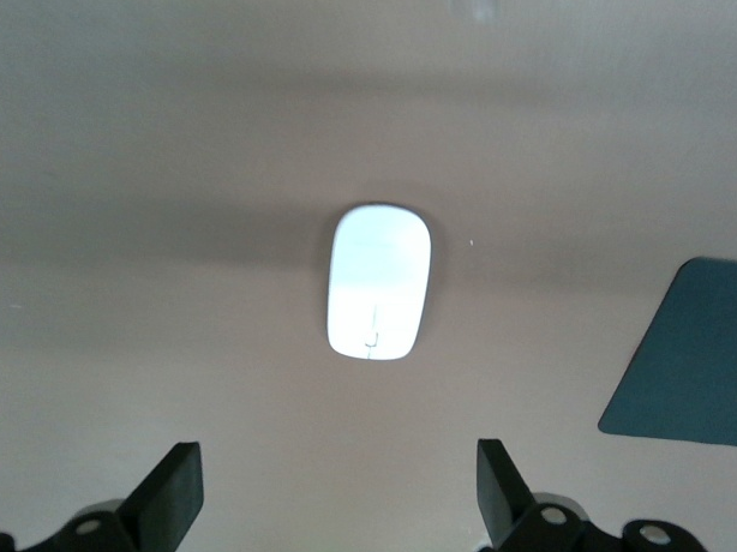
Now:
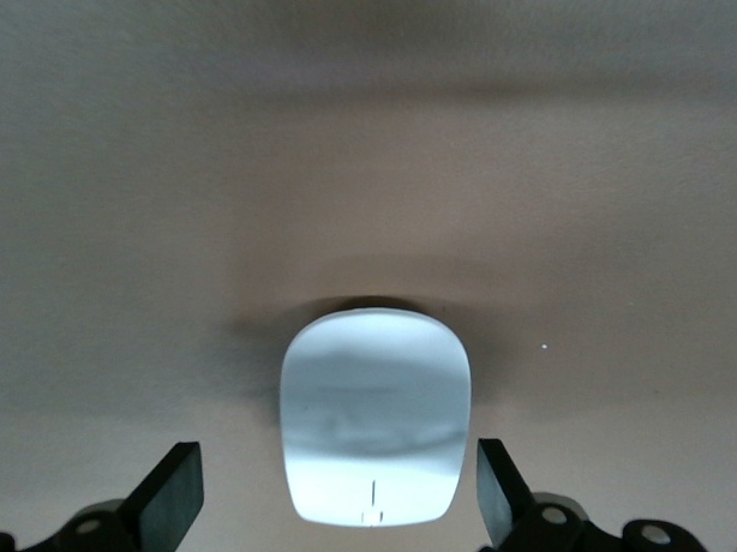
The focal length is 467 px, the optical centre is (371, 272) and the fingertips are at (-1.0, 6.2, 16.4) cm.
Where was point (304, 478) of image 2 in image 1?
[339, 300]
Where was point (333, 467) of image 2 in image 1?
[355, 293]
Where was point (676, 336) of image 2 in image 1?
[543, 244]
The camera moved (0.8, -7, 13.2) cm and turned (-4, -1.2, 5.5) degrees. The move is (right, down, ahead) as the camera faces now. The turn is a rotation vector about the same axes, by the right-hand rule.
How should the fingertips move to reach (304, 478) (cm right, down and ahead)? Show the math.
Match in image 1: (339, 300)
Lens distortion: small
Corrected for the turn = (339, 300) rotated by (4, 1.2, -5.5) degrees = (350, 270)
Parallax in y = 270 - 478 = -208 px
Pixels from centre = 270 - 272 = -2 px
Depth = (focal length * move down - pixels from centre * move ahead) / parallax = (467 * (-7) - (-2) * 13.2) / (-208) = (-3269 - (-26.4)) / (-208) = -3242.6 / (-208) = 15.6 cm
Right of the camera = (x - centre x) * depth / focal length = (304 - 371) * 15.6 / 467 = -2.2 cm
Down from the camera = (y - centre y) * depth / focal length = (478 - 272) * 15.6 / 467 = 6.9 cm
From the fingertips = (right, down, depth) - fingertips = (-2.2, 6.9, 15.6) - (-1.0, 6.2, 16.4) = (-1.2, 0.7, -0.8) cm
Would the fingertips close on that exact spot? yes
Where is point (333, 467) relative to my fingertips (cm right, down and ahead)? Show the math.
Match in image 1: (355, 293)
Lens distortion: small
Corrected for the turn = (355, 293) rotated by (4, 1.2, -5.5) degrees = (365, 261)
Parallax in y = 261 - 467 = -206 px
Pixels from centre = 261 - 272 = -11 px
Depth = (focal length * move down - pixels from centre * move ahead) / parallax = (467 * (-7) - (-11) * 13.2) / (-206) = (-3269 - (-145.2)) / (-206) = -3123.8 / (-206) = 15.2 cm
Right of the camera = (x - centre x) * depth / focal length = (333 - 371) * 15.2 / 467 = -1.2 cm
Down from the camera = (y - centre y) * depth / focal length = (467 - 272) * 15.2 / 467 = 6.3 cm
From the fingertips = (right, down, depth) - fingertips = (-1.2, 6.3, 15.2) - (-1.0, 6.2, 16.4) = (-0.2, 0.1, -1.2) cm
Would the fingertips close on that exact spot? yes
